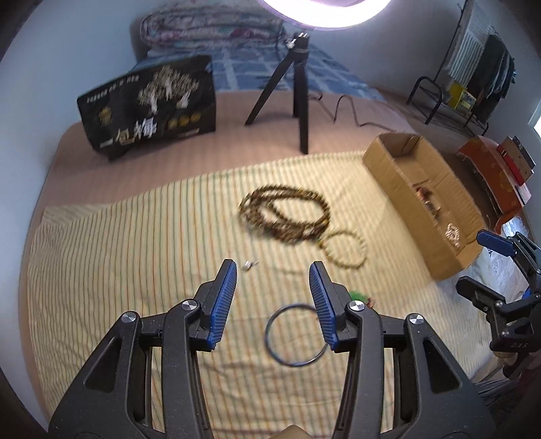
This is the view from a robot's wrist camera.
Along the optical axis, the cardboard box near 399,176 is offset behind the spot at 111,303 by 8.7 centimetres.
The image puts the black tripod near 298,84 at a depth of 28.0 centimetres.
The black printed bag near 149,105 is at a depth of 25.4 centimetres.
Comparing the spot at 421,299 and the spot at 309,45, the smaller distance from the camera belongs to the spot at 421,299.
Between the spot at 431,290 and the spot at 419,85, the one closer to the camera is the spot at 431,290.
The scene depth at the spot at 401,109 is 137.9 centimetres.
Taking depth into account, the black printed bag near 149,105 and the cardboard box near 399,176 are 39.8 centimetres apart.
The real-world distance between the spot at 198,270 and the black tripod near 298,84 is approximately 29.9 centimetres.
